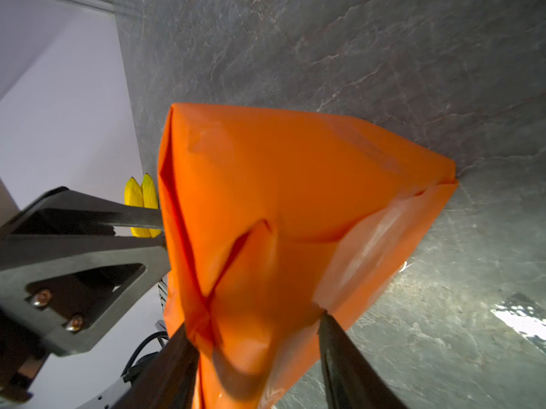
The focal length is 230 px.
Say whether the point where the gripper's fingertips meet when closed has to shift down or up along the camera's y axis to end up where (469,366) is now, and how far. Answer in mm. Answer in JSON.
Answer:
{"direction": "down", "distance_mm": 44}

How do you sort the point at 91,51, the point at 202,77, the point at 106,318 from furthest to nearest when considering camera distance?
the point at 91,51 > the point at 202,77 > the point at 106,318

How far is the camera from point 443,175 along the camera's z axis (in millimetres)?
123

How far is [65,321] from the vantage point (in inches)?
4.51

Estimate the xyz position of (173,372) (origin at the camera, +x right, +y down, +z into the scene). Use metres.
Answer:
(-0.029, 0.045, 0.065)

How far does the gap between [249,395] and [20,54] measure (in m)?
0.767

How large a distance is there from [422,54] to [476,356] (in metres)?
0.167

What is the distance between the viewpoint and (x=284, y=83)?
20.3 cm

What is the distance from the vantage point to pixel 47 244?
0.103m

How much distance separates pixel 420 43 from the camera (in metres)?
0.131

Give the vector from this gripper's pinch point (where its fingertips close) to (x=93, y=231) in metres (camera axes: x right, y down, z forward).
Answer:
(-0.106, -0.032, 0.041)

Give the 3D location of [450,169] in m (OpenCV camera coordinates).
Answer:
(0.095, -0.018, 0.128)

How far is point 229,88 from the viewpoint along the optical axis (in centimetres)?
26.1

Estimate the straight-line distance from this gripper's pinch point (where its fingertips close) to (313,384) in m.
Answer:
0.214

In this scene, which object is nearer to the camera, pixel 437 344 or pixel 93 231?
pixel 93 231

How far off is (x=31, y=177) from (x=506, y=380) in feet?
2.554

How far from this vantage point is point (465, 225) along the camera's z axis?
13.5 centimetres

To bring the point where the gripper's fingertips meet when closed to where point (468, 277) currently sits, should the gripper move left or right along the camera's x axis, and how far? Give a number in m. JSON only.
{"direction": "right", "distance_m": 0.118}

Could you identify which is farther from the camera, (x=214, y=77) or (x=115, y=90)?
(x=115, y=90)

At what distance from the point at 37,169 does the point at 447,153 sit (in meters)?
0.736

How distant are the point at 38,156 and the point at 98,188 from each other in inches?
5.17

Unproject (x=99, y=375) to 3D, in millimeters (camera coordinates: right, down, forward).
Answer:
(-485, 447, 627)

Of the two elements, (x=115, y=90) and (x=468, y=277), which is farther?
(x=115, y=90)

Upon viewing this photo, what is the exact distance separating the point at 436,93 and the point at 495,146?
38mm

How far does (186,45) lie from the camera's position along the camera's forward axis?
1.029ft

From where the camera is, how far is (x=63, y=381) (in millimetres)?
576

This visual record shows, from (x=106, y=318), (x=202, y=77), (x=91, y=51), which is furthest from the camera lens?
(x=91, y=51)
